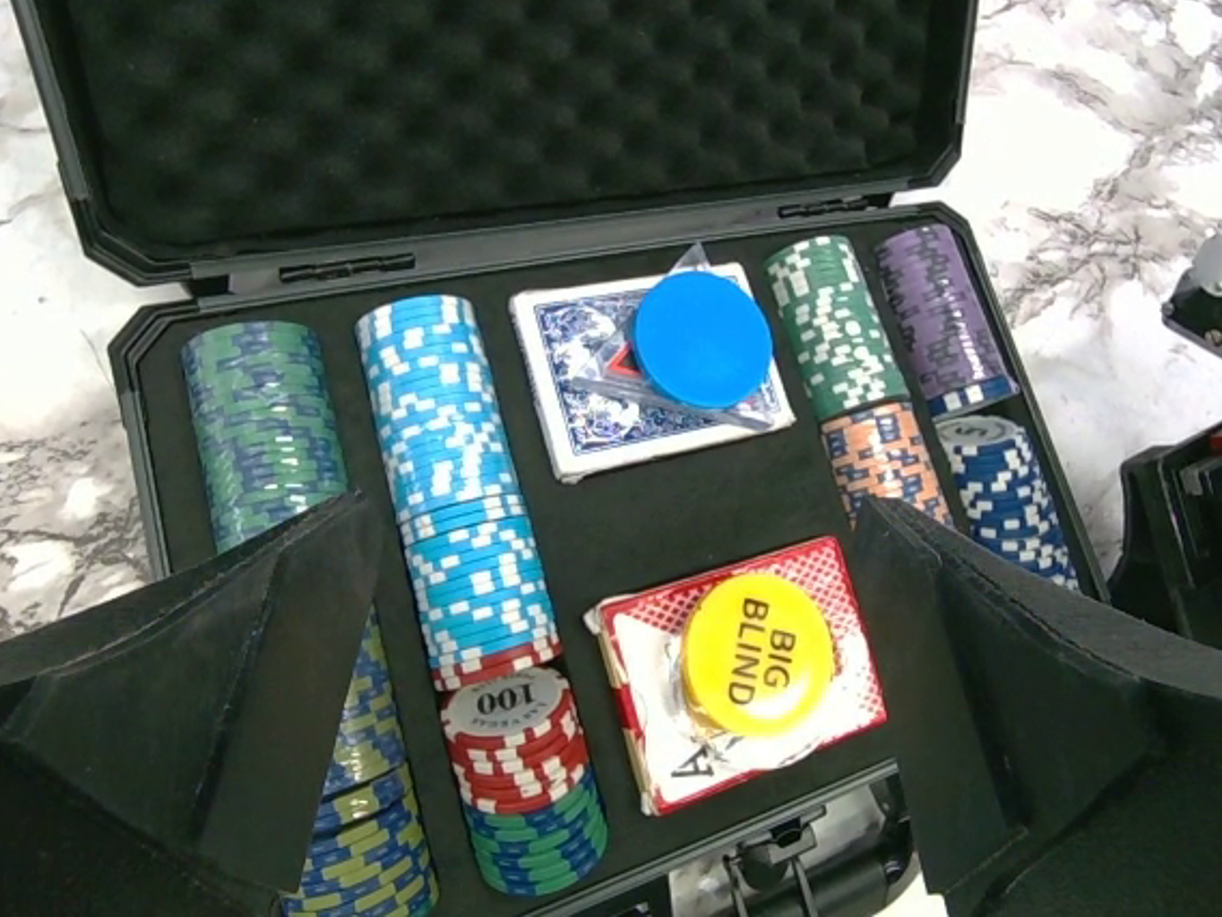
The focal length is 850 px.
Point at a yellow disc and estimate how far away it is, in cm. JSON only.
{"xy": [758, 638], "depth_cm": 26.3}
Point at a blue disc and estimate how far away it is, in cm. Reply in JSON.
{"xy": [700, 334], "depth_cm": 28.7}
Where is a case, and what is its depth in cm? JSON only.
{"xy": [332, 100], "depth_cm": 27.7}
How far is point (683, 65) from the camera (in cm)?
32.4
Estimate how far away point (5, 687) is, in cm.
6.6
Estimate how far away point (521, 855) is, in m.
0.237
